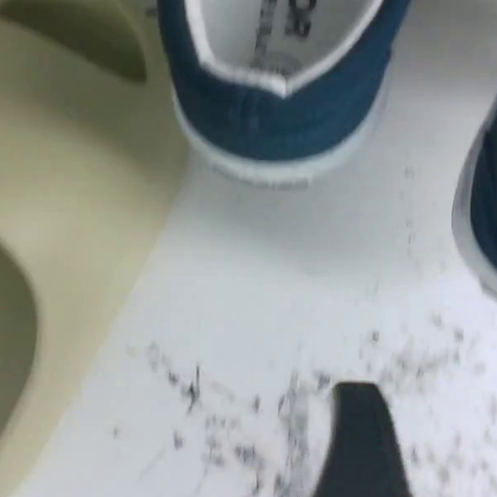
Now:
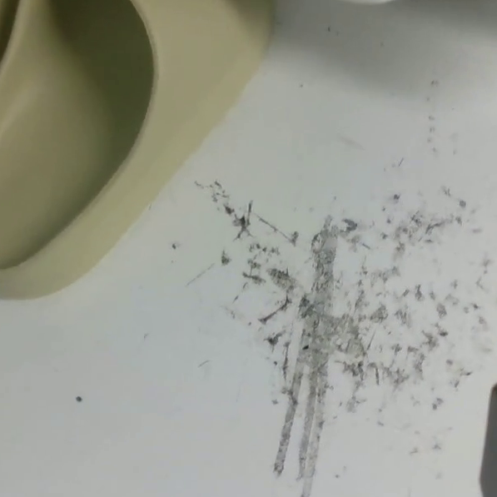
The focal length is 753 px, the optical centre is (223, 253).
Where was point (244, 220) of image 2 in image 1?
[193, 389]
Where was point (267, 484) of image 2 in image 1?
out of view
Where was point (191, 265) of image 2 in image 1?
[140, 455]
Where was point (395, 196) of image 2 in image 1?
[374, 335]
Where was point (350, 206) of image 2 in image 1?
[319, 355]
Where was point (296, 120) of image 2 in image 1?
[239, 239]
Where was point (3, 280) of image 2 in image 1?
out of view
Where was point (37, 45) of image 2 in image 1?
out of view
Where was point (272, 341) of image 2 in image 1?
out of view
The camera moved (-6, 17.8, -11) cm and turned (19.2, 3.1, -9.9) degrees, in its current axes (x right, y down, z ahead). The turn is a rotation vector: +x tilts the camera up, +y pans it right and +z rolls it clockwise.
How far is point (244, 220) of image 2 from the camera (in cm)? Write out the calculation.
Same point in image 1: (193, 389)
Lens distortion: small
Without the rotation = (193, 389) rotated by (-19.2, -3.1, 9.9) degrees = (95, 666)
Parallax in y = 666 - 220 = 446 px
Pixels from centre = 666 - 253 = 413 px
Depth = (focal length * move down - pixels from centre * move ahead) / parallax = (753 * 17.8 - 413 * (-11)) / 446 = (13403.4 - (-4543)) / 446 = 17946.4 / 446 = 40.2 cm
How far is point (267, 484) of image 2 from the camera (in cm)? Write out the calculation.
Same point in image 1: out of view, so can't triangulate
Estimated depth ~ 35.2 cm
